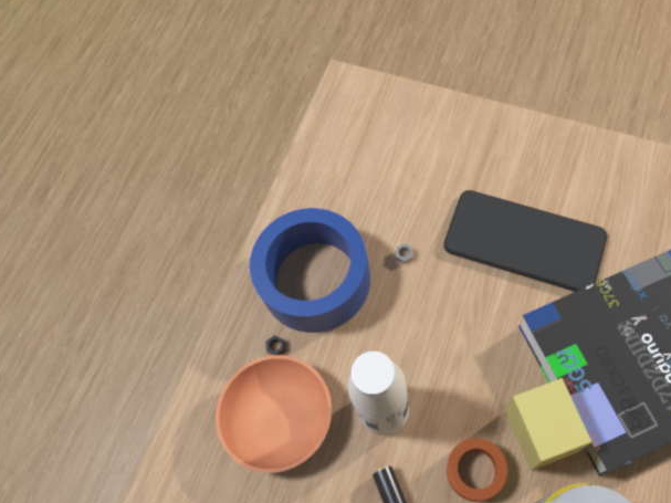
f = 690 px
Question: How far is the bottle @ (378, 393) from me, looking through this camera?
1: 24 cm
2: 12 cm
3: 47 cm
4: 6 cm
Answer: 3

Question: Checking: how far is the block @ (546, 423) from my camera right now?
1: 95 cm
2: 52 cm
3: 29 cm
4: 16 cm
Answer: 2

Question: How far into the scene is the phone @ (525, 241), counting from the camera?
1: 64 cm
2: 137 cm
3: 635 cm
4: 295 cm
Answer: 1

